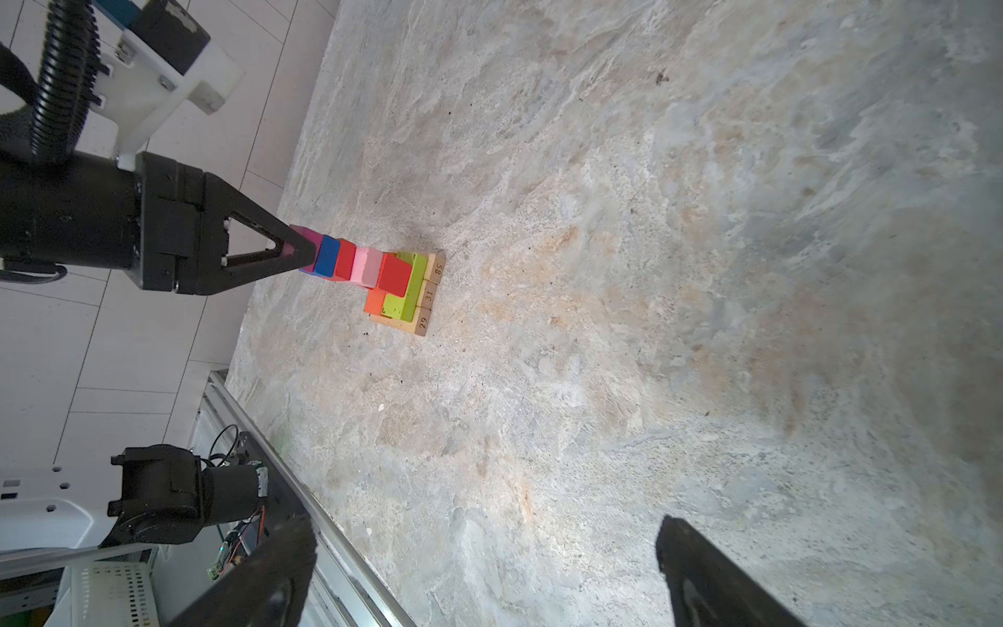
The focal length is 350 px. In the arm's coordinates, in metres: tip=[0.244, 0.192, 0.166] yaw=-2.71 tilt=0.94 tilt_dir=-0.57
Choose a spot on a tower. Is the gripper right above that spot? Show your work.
Tower: pixel (404, 288)
Spot straight below the gripper: (628, 487)
Error right in the picture ≈ -0.172 m
Error up in the picture ≈ 0.153 m
Picture right, in the arm's axes = (cos(yaw), sin(yaw)) = (cos(-2.71), sin(-2.71)) = (-0.908, -0.418)
Picture up, in the arm's axes = (-sin(yaw), cos(yaw)) = (0.418, -0.908)
Move = error right × picture right + error up × picture up = -0.172 × (-0.908, -0.418) + 0.153 × (0.418, -0.908) = (0.220, -0.067) m
New position = tip + move = (0.244, 0.192) + (0.220, -0.067) = (0.464, 0.125) m
Length of the move = √(0.220² + (-0.067)²) = 0.230 m
Lined up (within 0.02 m)? 0.230 ≥ 0.02, so no
